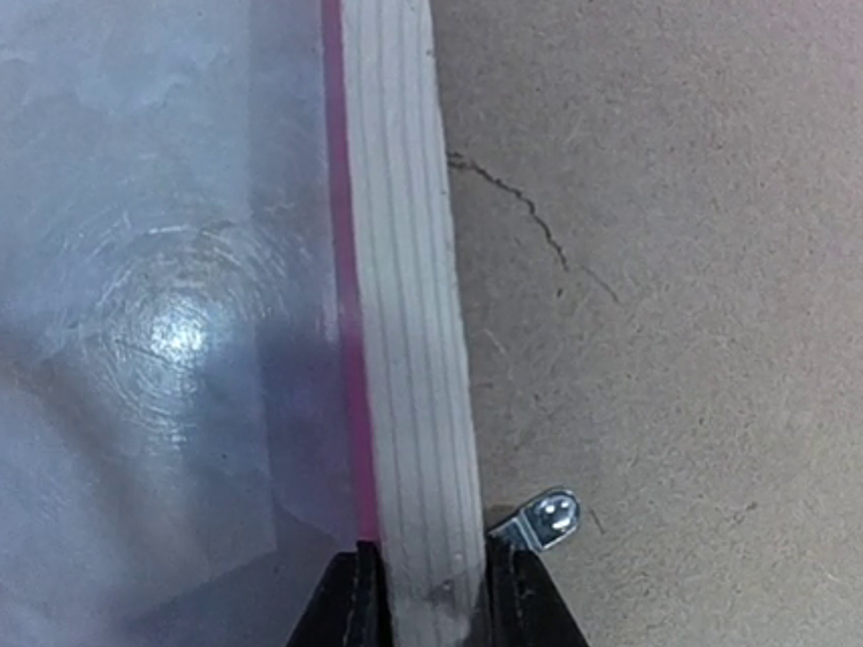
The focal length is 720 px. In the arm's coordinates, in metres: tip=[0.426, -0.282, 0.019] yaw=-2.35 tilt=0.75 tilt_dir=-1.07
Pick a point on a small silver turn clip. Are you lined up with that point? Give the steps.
Small silver turn clip: pixel (538, 518)
Where the gripper would land if lowered straight down: (433, 581)
Error right in the picture ~ 0.018 m
Error up in the picture ~ 0.007 m
Picture right, in the arm's axes = (cos(yaw), sin(yaw)) = (cos(-2.35), sin(-2.35)) = (-0.703, -0.711)
Picture up, in the arm's axes = (-sin(yaw), cos(yaw)) = (0.711, -0.703)
Move = error right * picture right + error up * picture up = 0.018 * (-0.703, -0.711) + 0.007 * (0.711, -0.703) = (-0.008, -0.018) m
New position = tip + move = (0.426, -0.282) + (-0.008, -0.018) = (0.418, -0.300) m
Distance to move = sqrt((-0.008)**2 + (-0.018)**2) = 0.01970 m
Lined up (within 0.02 m)? 0.01970 < 0.02, so yes
